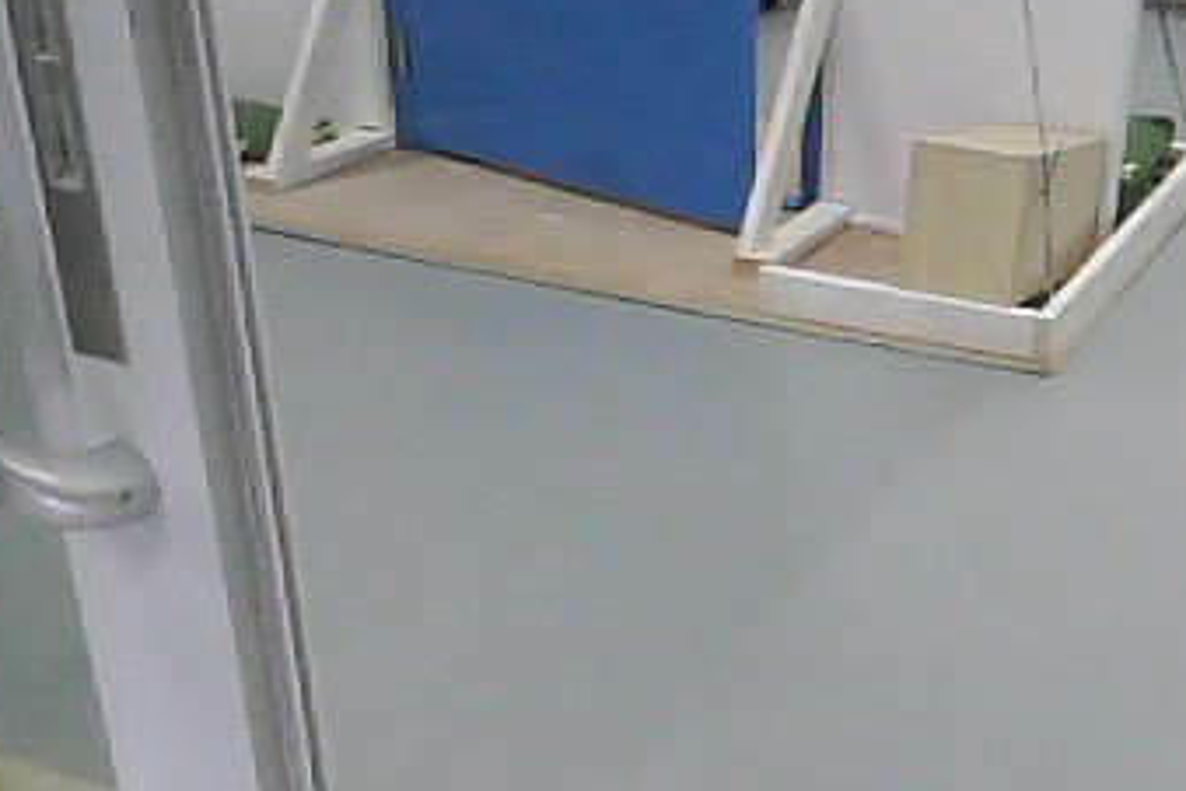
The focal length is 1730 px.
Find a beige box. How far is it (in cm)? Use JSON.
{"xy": [988, 243], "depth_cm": 278.3}
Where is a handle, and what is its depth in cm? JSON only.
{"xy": [99, 488], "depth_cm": 62.1}
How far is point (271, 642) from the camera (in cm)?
67.8
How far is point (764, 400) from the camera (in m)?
2.65
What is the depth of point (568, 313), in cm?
295.7
